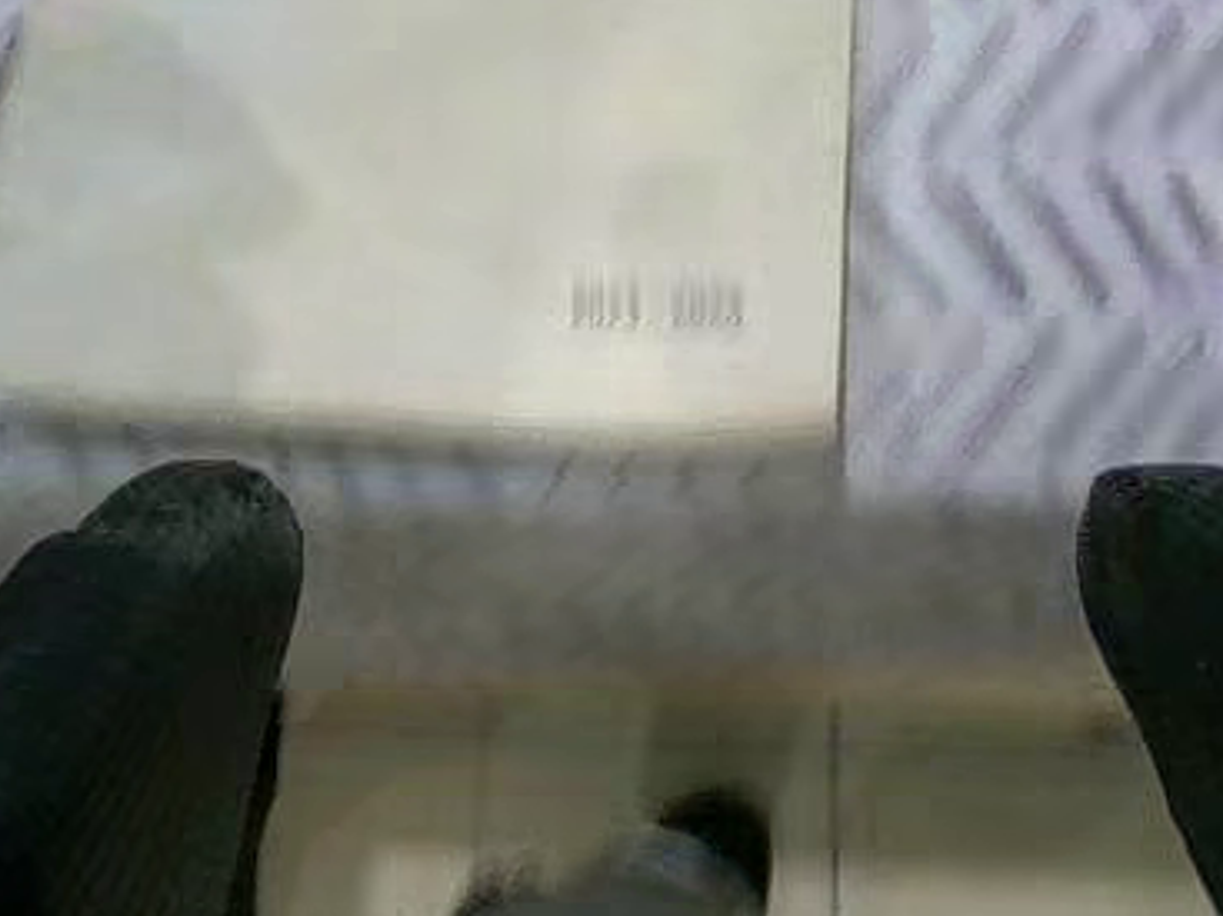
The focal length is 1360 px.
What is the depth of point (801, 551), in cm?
29.6
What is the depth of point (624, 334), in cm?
27.5
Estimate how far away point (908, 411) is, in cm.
27.1
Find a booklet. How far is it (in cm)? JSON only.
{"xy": [428, 98], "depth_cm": 29.5}
